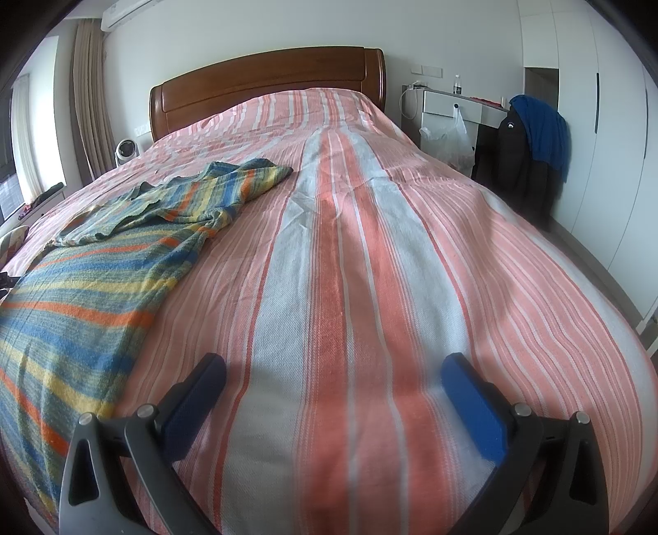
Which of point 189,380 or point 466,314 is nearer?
point 189,380

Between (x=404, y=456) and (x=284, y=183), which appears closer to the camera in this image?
(x=404, y=456)

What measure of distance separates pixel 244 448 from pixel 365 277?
98mm

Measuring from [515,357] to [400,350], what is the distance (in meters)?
0.054

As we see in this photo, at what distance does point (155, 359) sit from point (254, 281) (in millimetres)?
67

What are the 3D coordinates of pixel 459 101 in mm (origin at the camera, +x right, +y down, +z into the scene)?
(746, -1062, 1058)

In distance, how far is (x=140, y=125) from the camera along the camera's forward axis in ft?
4.680

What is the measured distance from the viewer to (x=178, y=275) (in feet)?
0.424

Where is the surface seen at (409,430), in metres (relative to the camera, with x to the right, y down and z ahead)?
(0.026, 0.050, 0.072)

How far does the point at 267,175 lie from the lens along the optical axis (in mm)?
257

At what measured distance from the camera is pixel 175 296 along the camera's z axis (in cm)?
12.4

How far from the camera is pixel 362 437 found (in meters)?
0.072

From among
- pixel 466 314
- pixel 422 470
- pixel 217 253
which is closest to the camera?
pixel 422 470

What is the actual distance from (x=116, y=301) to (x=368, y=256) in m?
0.154

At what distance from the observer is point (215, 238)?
6.64 inches

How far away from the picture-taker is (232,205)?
0.648 feet

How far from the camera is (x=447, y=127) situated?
1.168 meters

